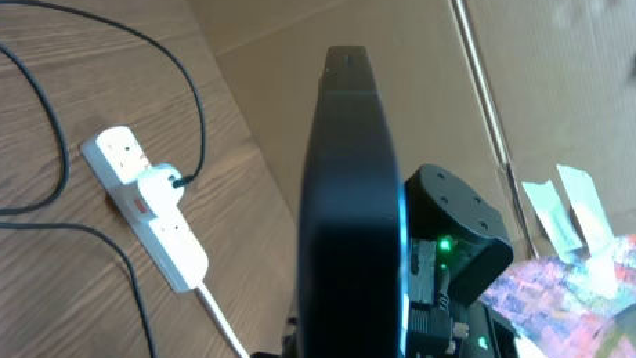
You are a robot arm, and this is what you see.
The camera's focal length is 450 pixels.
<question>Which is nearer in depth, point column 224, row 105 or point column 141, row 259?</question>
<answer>point column 141, row 259</answer>
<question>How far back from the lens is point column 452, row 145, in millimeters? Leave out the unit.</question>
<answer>826</answer>
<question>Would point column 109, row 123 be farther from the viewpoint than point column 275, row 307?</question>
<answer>No.</answer>
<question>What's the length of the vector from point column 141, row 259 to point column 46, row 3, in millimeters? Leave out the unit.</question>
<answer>296</answer>
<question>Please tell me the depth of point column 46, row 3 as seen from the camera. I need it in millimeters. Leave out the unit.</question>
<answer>506</answer>
